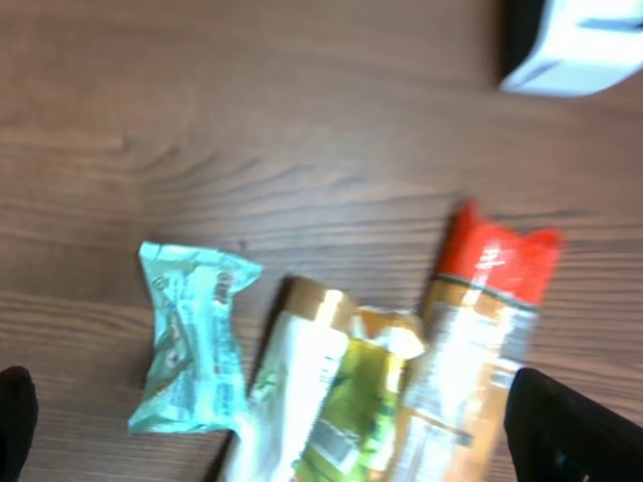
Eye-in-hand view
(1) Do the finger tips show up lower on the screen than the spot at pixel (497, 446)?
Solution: No
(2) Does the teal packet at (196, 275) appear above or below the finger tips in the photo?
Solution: Above
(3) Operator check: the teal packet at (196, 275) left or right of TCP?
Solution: Left
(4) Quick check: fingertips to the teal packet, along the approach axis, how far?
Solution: About 19 centimeters
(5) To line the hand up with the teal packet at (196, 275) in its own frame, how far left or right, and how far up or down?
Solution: 5 centimeters to the left / 9 centimeters down
